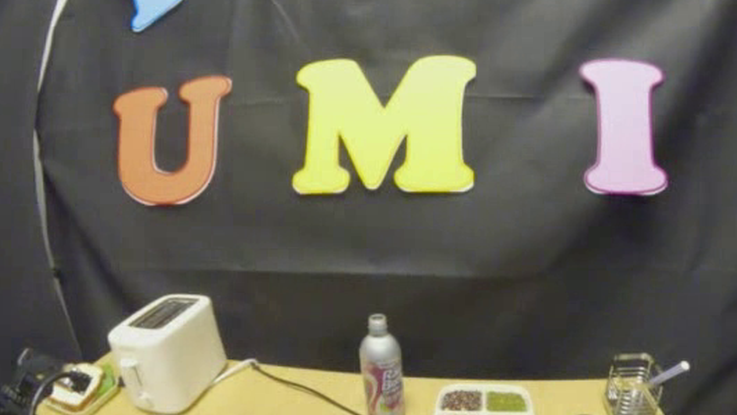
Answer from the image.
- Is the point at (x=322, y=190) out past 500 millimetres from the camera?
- yes
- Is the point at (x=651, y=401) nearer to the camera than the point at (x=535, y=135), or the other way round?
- the point at (x=651, y=401)
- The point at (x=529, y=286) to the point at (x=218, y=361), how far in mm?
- 636 millimetres
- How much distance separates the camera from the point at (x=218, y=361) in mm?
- 820 millimetres
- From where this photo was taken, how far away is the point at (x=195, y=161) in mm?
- 917 millimetres
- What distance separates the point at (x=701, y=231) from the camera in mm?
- 681 millimetres
